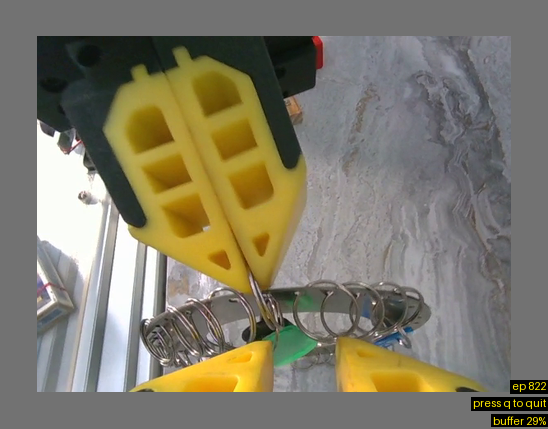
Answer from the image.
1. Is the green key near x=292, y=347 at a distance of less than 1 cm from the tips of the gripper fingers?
no
